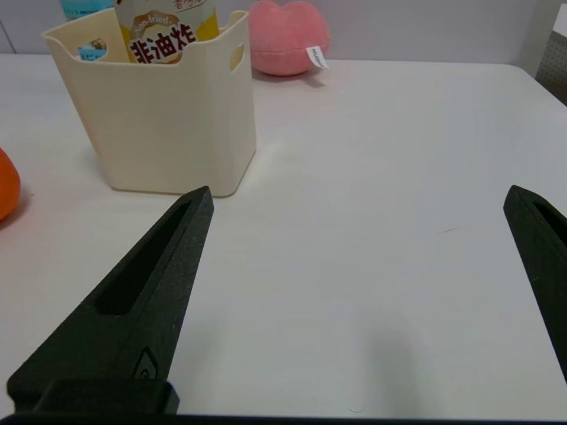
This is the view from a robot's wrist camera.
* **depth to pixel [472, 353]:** 196 mm
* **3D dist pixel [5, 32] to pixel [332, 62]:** 522 mm
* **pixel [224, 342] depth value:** 215 mm
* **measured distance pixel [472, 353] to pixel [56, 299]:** 246 mm
